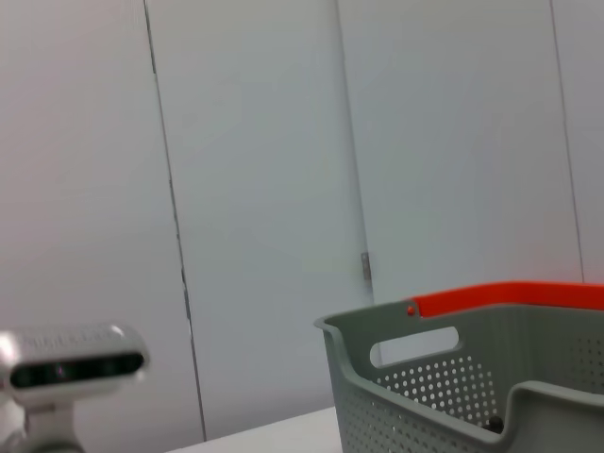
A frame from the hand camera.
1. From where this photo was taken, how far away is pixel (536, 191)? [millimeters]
619mm
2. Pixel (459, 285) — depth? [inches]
29.9in
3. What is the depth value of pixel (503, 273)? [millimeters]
677mm
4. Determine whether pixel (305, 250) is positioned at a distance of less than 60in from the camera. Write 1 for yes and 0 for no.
1
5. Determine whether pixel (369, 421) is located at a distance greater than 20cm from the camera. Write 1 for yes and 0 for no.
1
